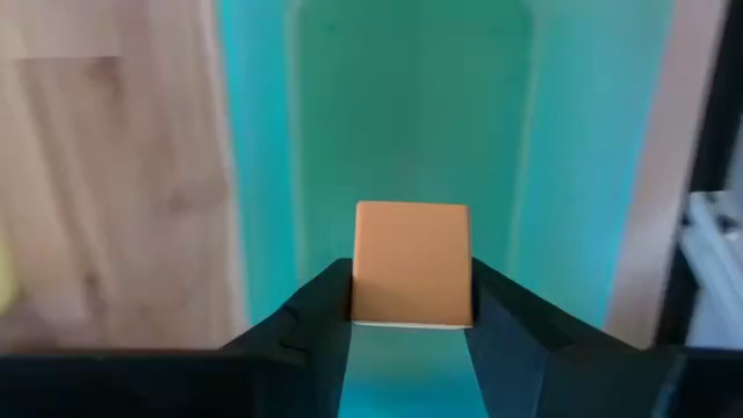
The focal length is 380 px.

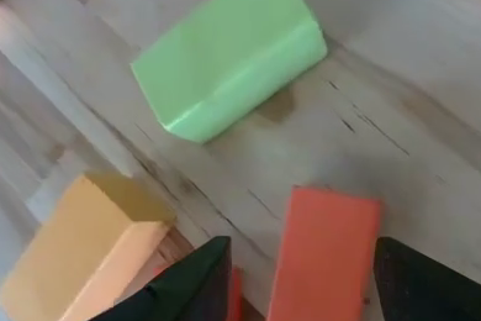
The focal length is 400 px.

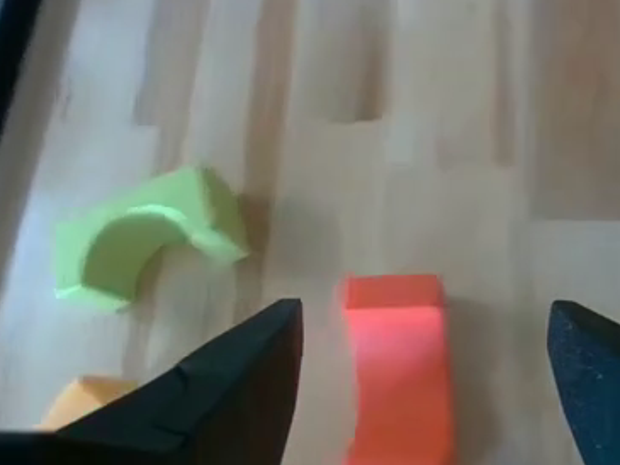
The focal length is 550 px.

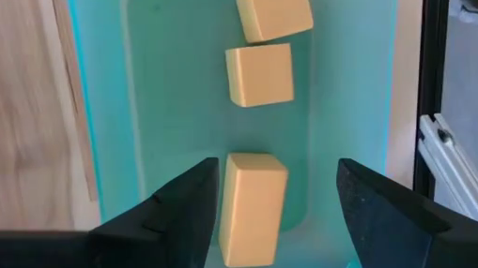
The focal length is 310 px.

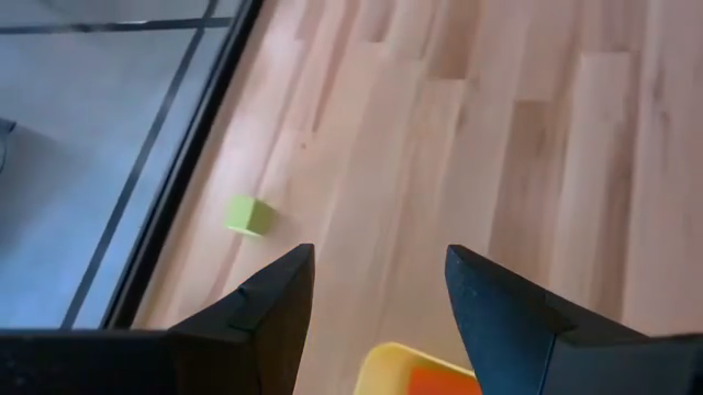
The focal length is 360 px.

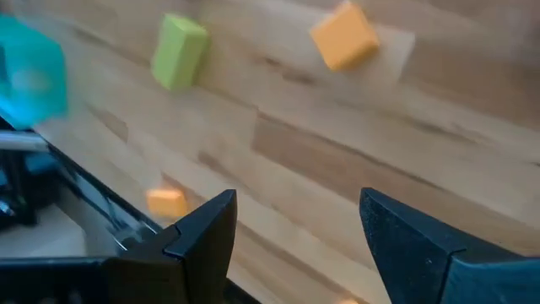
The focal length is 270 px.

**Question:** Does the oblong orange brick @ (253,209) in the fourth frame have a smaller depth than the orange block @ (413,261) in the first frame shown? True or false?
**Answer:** false

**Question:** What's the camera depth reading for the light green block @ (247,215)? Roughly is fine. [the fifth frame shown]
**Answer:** 13 inches

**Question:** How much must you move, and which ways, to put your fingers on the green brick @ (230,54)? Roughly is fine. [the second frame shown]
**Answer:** left: 1 inch, up: 2 inches, forward: 1 inch

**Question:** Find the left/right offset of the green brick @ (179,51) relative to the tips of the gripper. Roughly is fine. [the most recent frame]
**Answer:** left: 4 inches

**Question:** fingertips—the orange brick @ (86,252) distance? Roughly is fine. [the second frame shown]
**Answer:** 3 inches

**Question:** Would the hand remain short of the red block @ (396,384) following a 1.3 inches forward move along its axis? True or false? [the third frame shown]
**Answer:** true

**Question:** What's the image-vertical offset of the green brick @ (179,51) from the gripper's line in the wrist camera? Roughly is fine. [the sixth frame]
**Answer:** up: 2 inches

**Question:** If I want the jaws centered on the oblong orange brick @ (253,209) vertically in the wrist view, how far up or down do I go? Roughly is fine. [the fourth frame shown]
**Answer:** down: 2 inches

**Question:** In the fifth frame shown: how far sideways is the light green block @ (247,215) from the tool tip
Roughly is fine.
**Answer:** left: 4 inches

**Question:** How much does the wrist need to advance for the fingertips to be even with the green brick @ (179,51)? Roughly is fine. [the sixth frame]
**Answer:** 7 inches

